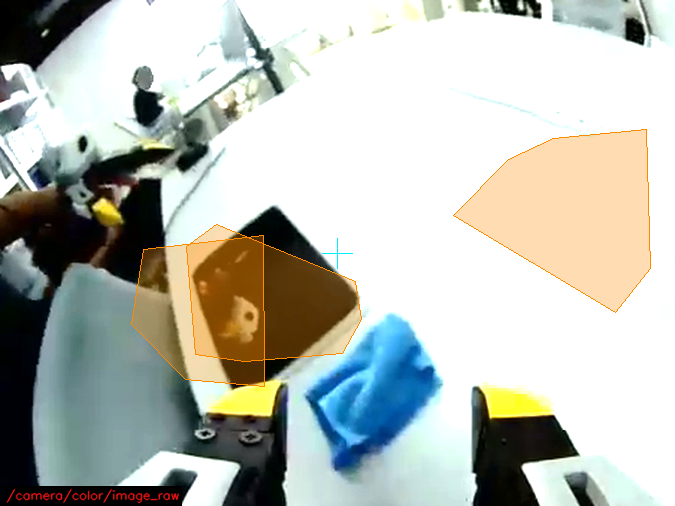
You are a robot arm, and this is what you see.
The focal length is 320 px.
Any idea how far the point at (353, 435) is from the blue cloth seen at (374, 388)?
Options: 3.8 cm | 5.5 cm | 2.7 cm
3.8 cm
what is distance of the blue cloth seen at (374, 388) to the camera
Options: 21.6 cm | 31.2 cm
21.6 cm
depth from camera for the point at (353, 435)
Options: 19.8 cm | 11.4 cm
19.8 cm
